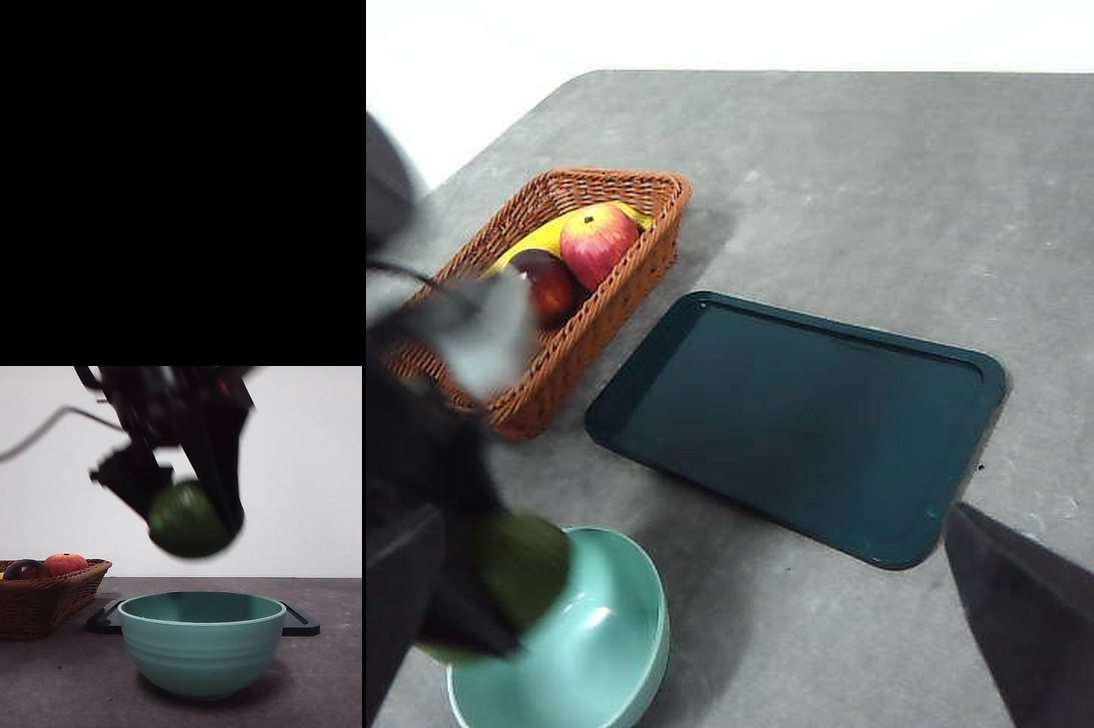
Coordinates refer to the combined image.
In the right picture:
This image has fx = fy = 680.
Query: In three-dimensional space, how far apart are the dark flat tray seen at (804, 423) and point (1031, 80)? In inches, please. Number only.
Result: 18.0
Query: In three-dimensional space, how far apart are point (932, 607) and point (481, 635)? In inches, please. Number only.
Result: 9.1
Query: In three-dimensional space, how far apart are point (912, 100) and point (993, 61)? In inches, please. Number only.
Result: 3.5
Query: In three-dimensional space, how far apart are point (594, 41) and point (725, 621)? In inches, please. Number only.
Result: 33.7
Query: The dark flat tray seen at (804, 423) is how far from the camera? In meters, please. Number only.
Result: 0.467
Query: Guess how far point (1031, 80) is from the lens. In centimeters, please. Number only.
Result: 68.8
